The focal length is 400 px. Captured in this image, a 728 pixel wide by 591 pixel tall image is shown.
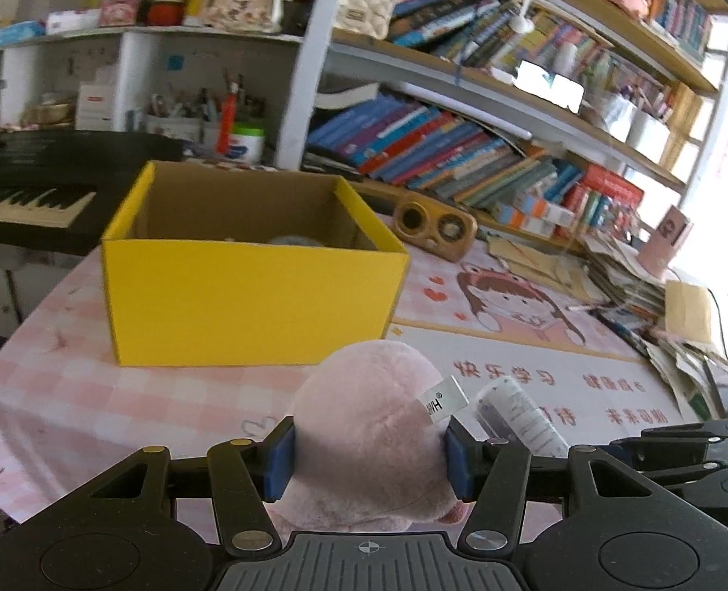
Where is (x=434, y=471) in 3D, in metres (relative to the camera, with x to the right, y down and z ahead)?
(0.022, 0.055, 0.116)

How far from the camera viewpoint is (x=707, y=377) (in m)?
0.462

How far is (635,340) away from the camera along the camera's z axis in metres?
0.587

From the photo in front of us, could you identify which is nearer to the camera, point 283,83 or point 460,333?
point 460,333

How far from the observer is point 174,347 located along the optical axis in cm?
29.3

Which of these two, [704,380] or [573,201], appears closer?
[704,380]

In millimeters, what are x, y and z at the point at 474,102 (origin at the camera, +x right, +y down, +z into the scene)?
(249, -449, 822)

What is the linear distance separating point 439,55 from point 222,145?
1.518 feet

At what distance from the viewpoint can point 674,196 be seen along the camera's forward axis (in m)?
0.811

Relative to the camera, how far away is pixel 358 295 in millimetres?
325

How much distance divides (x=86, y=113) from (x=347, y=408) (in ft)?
3.174

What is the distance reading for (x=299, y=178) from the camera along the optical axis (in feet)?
1.507

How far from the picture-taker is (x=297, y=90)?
0.642 m

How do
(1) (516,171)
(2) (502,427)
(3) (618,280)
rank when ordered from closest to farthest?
(2) (502,427), (3) (618,280), (1) (516,171)

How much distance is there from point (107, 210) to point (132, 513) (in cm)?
56.3

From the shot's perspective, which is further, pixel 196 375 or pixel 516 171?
pixel 516 171

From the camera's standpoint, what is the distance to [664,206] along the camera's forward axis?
0.857 meters

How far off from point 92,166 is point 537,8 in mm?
916

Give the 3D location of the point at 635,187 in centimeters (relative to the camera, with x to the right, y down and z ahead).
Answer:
(71.3, -30.2, 85.6)

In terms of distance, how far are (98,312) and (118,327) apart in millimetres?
98

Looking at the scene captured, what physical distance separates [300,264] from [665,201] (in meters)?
1.071

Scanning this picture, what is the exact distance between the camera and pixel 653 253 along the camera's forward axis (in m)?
0.712

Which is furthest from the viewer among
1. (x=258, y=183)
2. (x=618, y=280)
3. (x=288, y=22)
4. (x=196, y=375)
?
(x=618, y=280)
